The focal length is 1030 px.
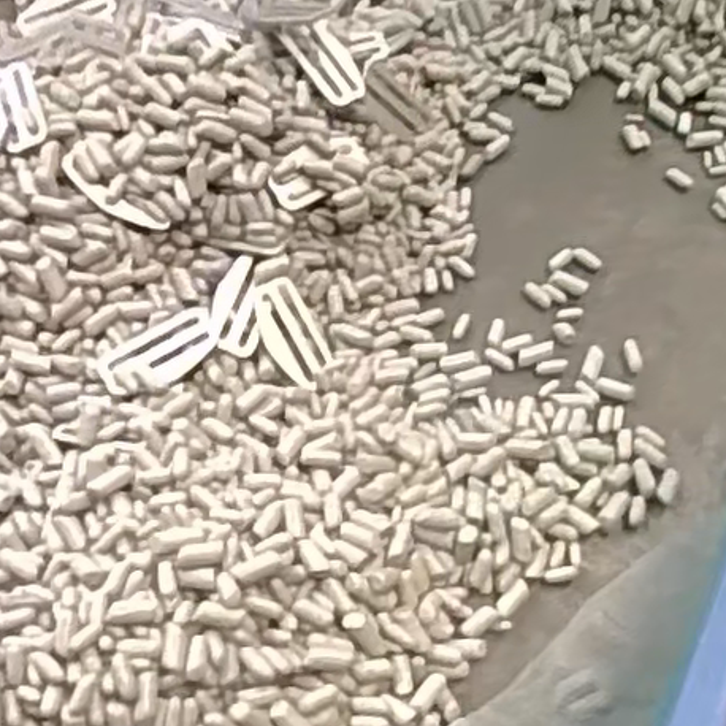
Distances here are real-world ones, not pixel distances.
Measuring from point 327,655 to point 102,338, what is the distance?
0.655 feet

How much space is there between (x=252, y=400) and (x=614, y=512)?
18.8 cm

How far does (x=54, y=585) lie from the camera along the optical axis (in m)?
0.445

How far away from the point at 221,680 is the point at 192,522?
0.071m

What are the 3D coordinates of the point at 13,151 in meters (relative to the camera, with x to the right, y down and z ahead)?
(-0.179, -0.108, 0.545)

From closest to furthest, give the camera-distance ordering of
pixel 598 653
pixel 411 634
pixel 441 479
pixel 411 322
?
1. pixel 598 653
2. pixel 411 634
3. pixel 441 479
4. pixel 411 322

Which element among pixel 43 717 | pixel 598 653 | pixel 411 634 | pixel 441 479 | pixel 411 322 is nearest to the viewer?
pixel 598 653

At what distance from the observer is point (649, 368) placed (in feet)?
1.798

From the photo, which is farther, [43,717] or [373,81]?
[373,81]

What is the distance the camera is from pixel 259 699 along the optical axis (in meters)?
0.417

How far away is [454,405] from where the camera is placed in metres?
0.530

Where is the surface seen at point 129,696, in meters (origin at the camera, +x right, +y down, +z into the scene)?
(-0.092, 0.131, 0.400)

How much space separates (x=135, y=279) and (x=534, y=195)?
0.791 ft

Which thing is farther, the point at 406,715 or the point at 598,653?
the point at 406,715

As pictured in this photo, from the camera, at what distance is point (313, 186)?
54.7 cm

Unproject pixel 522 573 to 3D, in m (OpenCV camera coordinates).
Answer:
(0.075, 0.099, 0.476)

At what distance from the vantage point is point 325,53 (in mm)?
568

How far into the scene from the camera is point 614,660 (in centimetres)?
35.7

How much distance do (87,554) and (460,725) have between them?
179 millimetres

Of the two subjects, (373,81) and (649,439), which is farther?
(373,81)

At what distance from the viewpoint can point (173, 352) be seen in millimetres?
515

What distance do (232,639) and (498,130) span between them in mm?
364

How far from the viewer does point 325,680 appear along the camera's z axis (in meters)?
0.428
